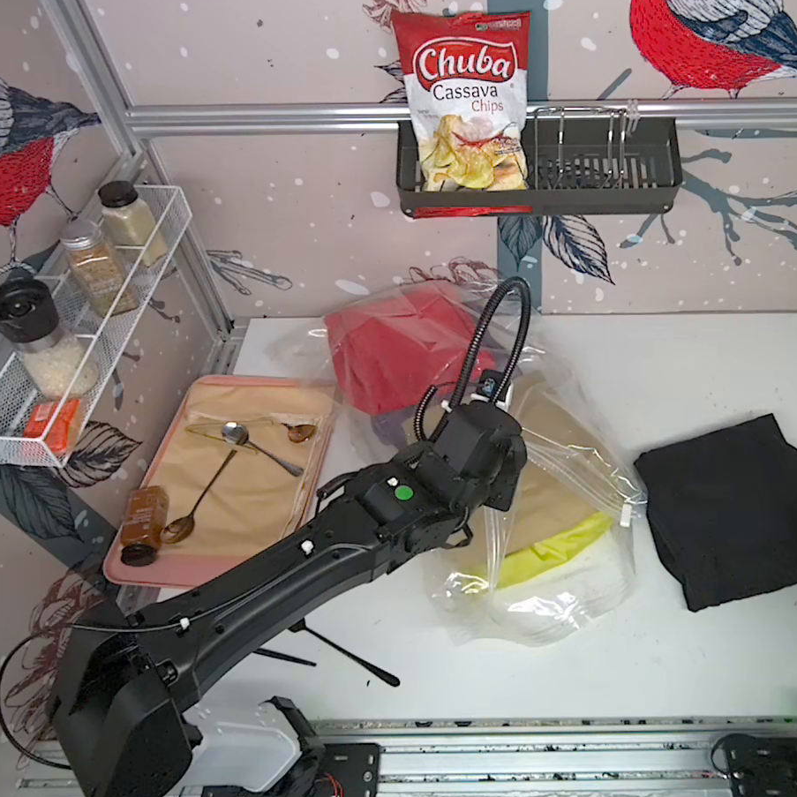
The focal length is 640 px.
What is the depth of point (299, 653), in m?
0.845
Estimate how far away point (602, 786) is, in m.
0.750
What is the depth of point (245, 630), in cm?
45.0
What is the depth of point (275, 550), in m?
0.493
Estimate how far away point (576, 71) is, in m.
0.938
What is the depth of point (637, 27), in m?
0.896
